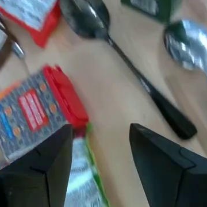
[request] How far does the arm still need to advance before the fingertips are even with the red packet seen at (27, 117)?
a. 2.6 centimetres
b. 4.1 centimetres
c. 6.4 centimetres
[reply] c. 6.4 centimetres
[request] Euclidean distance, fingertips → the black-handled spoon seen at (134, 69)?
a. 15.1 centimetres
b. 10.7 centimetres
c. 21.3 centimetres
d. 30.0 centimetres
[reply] b. 10.7 centimetres
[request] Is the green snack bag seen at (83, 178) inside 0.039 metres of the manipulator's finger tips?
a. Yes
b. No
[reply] b. No
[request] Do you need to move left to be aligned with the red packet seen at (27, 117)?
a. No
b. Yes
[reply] b. Yes
